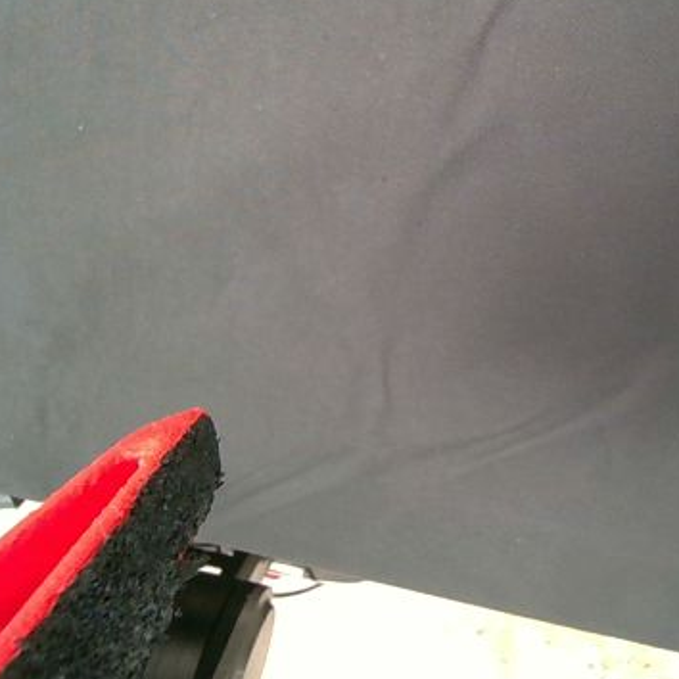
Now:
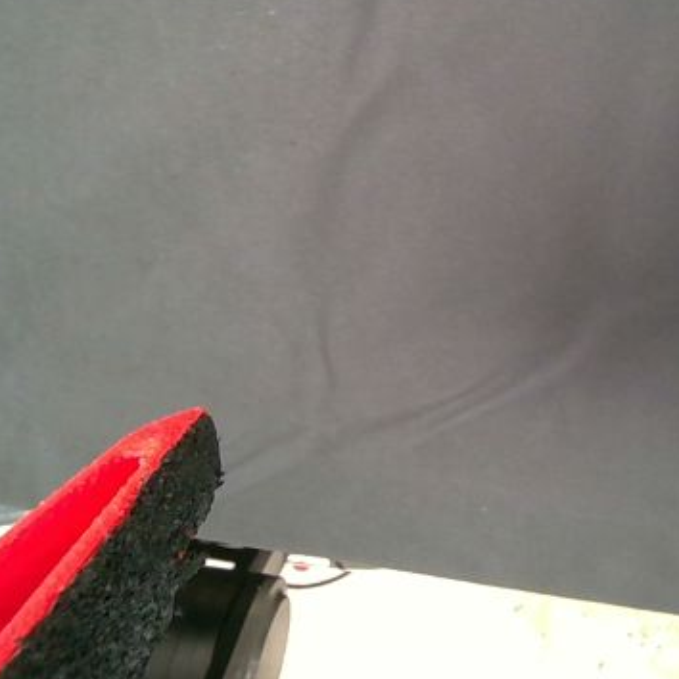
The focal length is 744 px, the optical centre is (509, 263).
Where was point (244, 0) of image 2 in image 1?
[356, 42]
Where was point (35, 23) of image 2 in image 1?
[151, 45]
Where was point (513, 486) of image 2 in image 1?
[550, 520]
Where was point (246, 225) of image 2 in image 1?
[327, 252]
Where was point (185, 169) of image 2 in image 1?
[275, 194]
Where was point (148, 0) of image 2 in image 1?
[264, 34]
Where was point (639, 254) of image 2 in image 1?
out of view
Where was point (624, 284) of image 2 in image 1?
out of view
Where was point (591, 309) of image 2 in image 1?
[648, 358]
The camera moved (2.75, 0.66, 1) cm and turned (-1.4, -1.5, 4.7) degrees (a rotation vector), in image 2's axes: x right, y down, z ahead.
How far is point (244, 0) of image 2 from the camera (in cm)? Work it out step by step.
Match in image 1: (356, 42)
Lens distortion: small
With the camera's turn undone = (356, 42) rotated by (1.4, 1.5, -4.7) degrees = (357, 36)
Shift in x = 357 − 244 = 113 px
Pixels from centre = 357 − 509 = -152 px
Depth = (focal length × move right − pixels from centre × move ahead) ÷ shift = (744 × 2.75 − (-152) × 1) ÷ 113 = (2046 − (-152)) ÷ 113 = 2198 ÷ 113 = 19.5 cm
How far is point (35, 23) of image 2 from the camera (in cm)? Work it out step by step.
Match in image 1: (151, 45)
Lens distortion: too large to triangulate
Depth ≈ 19.5 cm
